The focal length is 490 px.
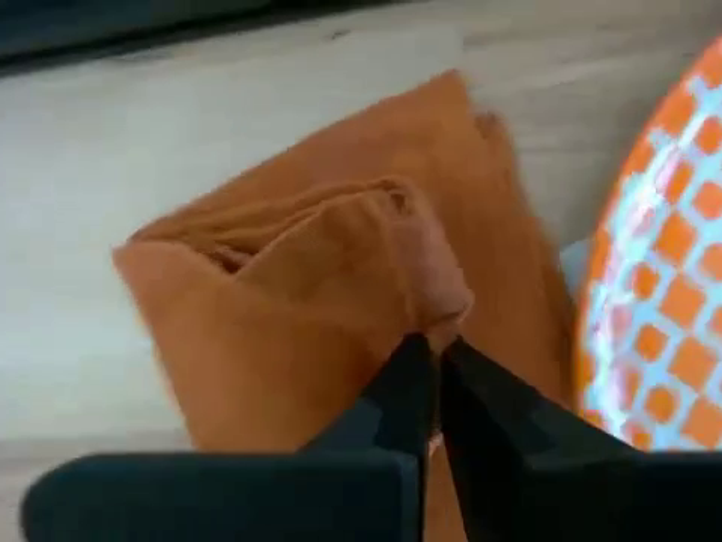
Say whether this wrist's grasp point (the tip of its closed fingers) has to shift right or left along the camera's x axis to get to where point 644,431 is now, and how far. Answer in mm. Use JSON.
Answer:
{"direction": "right", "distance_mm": 56}

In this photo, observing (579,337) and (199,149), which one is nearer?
(579,337)

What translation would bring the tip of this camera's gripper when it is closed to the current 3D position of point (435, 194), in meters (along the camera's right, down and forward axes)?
(0.003, -0.042, 0.028)

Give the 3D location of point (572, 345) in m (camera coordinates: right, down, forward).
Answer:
(0.058, 0.020, 0.129)

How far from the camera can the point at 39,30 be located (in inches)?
6.18

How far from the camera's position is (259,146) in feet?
0.501

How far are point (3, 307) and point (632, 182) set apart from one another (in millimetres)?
196

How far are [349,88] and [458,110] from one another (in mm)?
34

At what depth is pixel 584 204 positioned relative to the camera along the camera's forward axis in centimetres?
13.5

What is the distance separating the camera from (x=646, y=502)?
3.4 centimetres

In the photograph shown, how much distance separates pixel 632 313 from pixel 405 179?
0.070m

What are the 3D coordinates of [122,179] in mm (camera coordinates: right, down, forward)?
(-76, -29, 161)

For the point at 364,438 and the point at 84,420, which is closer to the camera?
the point at 364,438

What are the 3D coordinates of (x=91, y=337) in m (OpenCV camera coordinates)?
(-0.087, 0.022, 0.163)

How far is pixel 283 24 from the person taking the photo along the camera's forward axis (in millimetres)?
151

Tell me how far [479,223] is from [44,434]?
0.513ft

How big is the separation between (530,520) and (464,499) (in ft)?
0.098

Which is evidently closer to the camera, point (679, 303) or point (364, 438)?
point (364, 438)

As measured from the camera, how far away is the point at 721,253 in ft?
0.399

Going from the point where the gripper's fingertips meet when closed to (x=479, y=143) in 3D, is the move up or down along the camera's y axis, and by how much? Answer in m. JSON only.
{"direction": "up", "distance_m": 0.056}

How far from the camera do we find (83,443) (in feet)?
0.538

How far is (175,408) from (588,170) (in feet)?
0.477

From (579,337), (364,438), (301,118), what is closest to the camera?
(364,438)

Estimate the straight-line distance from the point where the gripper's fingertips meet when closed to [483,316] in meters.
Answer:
0.029

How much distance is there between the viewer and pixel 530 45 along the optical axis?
0.451ft

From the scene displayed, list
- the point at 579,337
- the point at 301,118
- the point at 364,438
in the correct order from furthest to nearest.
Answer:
the point at 301,118, the point at 579,337, the point at 364,438

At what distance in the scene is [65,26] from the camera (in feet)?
0.509
